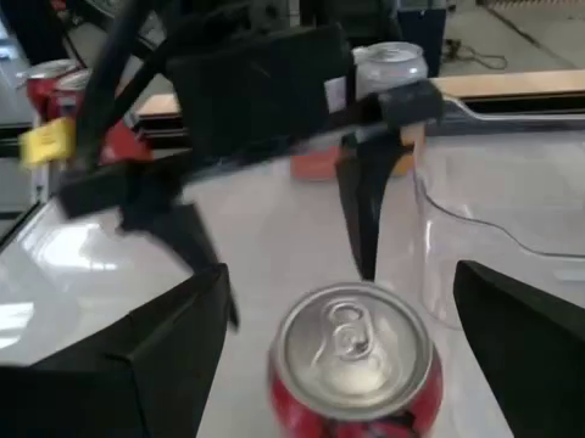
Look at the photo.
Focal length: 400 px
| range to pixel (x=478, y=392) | 24.2 cm |
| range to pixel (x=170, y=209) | 18.5 cm |
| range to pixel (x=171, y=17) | 17.5 cm |
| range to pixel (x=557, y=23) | 308.2 cm |
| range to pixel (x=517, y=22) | 319.5 cm |
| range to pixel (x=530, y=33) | 296.3 cm |
